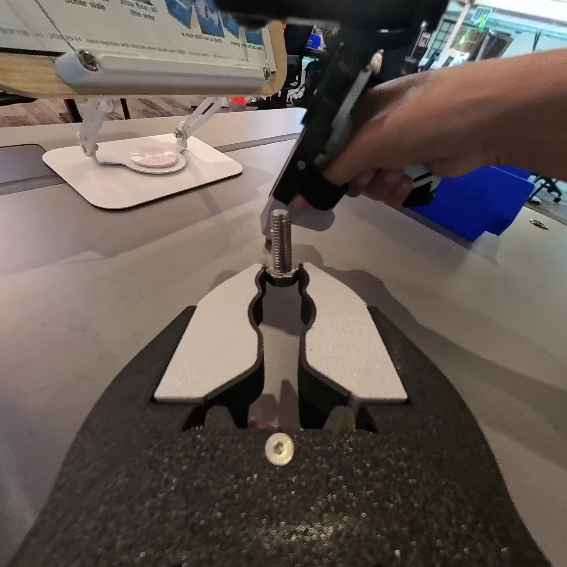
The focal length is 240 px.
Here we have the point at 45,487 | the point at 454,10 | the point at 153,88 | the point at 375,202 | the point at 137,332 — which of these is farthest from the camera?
the point at 454,10

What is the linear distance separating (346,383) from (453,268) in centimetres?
33.9

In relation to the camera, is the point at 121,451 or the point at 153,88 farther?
the point at 153,88

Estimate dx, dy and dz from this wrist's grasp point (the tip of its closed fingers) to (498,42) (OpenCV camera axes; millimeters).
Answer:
(1790, -1990, 1832)

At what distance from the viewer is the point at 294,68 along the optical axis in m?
2.58

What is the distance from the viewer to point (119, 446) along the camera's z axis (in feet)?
0.17

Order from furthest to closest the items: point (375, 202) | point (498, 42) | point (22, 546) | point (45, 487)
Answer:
point (498, 42)
point (375, 202)
point (45, 487)
point (22, 546)

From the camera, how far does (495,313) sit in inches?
11.02

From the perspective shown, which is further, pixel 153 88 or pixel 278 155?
pixel 278 155

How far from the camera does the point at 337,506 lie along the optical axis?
4.2 centimetres

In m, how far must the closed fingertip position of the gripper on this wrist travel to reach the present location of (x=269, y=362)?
0.09

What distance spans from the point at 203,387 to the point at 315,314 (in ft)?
0.15

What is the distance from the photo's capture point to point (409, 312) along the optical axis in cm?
25.5

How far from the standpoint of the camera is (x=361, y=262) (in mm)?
295

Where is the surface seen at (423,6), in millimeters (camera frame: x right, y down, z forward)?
(73, -144, 124)

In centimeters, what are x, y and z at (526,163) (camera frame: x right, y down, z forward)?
(14.7, -7.3, 14.4)

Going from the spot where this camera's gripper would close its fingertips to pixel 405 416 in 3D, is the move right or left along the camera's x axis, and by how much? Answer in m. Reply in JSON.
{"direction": "right", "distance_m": 0.031}

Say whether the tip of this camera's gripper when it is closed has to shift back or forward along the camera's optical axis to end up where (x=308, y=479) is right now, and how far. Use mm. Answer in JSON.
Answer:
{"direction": "back", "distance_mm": 98}

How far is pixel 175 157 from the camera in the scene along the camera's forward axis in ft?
1.16

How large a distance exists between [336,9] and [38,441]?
28.7 cm

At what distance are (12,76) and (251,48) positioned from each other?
239mm

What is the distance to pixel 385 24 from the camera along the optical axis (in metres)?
0.13

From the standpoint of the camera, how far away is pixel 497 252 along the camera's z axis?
380mm

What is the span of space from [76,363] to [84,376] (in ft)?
0.04

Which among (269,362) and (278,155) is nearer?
(269,362)

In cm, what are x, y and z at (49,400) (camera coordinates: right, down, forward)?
(-14.4, 7.2, 14.6)

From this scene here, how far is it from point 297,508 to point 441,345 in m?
0.24
